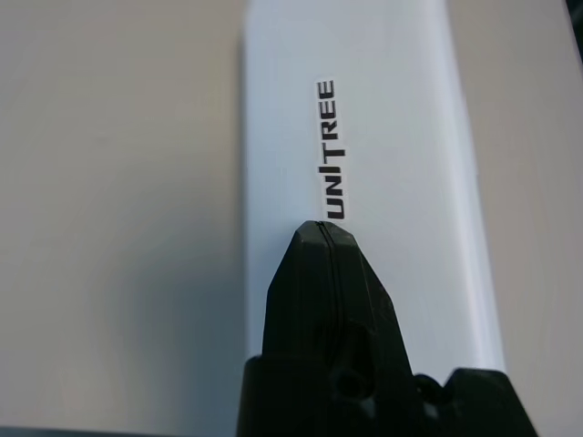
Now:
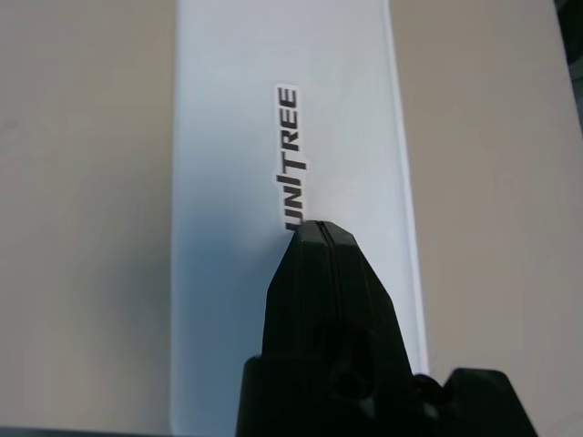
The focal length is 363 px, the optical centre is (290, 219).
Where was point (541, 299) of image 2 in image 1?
[565, 281]
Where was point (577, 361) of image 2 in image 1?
out of view
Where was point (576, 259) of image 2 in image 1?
out of view
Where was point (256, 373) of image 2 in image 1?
on the gripper
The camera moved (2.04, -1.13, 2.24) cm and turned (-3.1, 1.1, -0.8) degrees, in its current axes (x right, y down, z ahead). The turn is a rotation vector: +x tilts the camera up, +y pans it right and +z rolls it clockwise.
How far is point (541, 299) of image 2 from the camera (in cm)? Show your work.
Same point in image 1: (565, 281)
Lens distortion: small
With the camera's turn undone = (565, 281) rotated by (3.1, -1.1, 0.8) degrees = (551, 264)
Shift in y = 264 − 299 = -35 px
Pixels from centre = 264 − 219 = 45 px
Depth = (focal length × move down − pixels from centre × move ahead) / shift = (363 × (-1.13) − 45 × 2.24) / (-35) = (-410.19 − 100.8) / (-35) = -510.99 / (-35) = 14.6 cm
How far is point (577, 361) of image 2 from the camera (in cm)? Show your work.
Same point in image 1: out of view, so can't triangulate
Depth ≈ 13.6 cm
